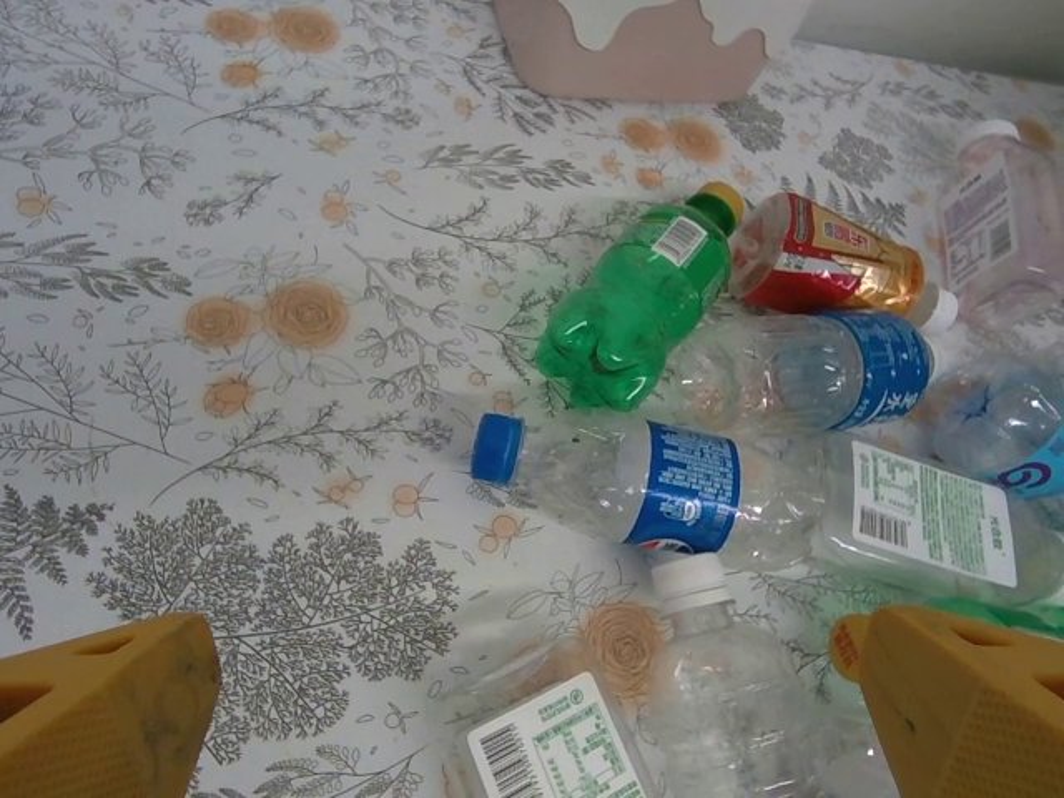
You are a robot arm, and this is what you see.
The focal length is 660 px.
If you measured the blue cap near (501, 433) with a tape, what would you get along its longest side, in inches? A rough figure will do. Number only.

1

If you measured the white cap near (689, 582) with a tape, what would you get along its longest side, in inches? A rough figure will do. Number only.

1

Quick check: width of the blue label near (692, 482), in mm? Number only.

39

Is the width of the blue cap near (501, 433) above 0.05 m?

No.

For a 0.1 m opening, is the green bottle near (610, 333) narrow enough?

Yes.

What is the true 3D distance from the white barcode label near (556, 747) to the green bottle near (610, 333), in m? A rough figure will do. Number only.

0.17

